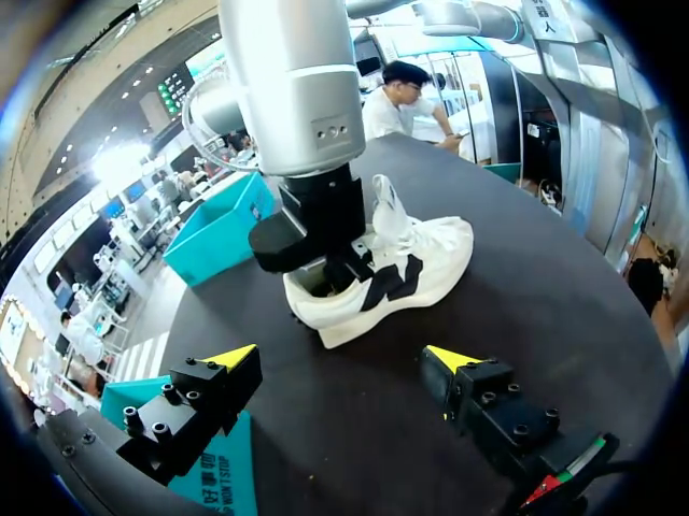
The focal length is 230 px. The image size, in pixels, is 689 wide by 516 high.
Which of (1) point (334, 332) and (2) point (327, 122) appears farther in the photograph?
(1) point (334, 332)

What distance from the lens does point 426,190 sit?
1.670 ft

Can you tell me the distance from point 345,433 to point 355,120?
0.311m

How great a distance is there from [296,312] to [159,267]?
5029mm

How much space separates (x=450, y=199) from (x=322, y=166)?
15.70 inches

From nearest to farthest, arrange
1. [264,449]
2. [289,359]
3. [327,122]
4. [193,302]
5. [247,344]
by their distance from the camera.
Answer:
[327,122], [264,449], [289,359], [247,344], [193,302]

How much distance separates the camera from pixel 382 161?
74.1 centimetres

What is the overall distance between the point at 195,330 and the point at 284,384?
31.2 centimetres

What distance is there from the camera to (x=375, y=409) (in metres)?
0.224

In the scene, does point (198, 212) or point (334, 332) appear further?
point (198, 212)

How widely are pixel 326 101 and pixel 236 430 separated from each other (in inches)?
14.27

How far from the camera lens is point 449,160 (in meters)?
0.590

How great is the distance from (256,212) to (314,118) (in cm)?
54.8

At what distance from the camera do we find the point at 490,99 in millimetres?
1188

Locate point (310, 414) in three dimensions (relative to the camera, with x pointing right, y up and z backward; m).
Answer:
(-0.040, -0.192, -0.242)

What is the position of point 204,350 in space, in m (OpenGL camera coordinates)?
(-0.288, -0.183, -0.386)

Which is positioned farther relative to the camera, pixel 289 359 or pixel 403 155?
pixel 403 155

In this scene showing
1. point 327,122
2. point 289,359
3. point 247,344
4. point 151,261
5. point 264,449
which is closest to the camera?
point 327,122

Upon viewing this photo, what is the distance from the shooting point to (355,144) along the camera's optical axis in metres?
0.155

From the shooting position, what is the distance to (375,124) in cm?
105.4

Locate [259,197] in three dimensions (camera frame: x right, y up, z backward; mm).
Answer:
(-269, 217, -690)

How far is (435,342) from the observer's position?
0.845 feet

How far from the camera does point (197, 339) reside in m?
0.422
